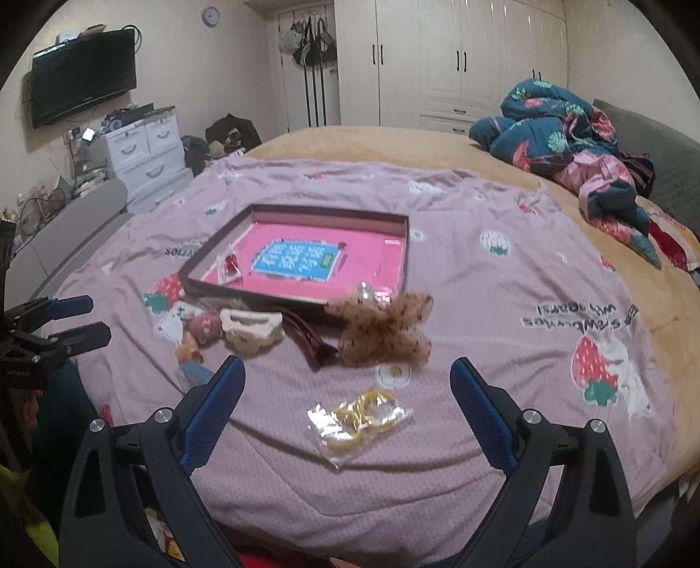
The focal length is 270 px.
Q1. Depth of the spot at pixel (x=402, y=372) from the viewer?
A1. 24.9 cm

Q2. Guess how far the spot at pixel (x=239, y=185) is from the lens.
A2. 65.3 cm

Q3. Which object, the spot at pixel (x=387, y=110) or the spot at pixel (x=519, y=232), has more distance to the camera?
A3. The spot at pixel (x=387, y=110)

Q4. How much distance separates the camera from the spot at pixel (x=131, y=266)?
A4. 40.7 cm

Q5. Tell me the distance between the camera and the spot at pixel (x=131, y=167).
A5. 98.3 cm

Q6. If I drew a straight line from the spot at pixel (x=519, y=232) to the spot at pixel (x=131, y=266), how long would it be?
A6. 76.6 cm

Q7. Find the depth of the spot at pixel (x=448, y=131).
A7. 221.0 cm

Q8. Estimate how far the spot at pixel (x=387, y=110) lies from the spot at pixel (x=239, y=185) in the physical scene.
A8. 225.3 cm

